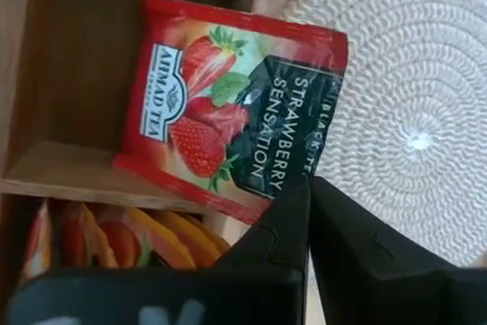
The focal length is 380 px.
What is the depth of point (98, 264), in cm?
11.7
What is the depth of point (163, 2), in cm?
12.6
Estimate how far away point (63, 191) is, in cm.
11.9
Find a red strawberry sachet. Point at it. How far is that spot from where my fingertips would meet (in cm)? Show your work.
Where the fingertips would meet: at (307, 188), depth ≈ 10.9 cm
Red strawberry sachet: at (237, 87), depth ≈ 11.8 cm
Forward = object depth − fingertip depth = 11.8 − 10.9 = 0.9 cm
Right of the fingertips ≈ -2.1 cm
Down from the fingertips ≈ -3.0 cm
Distance = √(forward² + right² + down²) = √(0.9² + (-2.1)² + (-3.0)²) = 3.8 cm
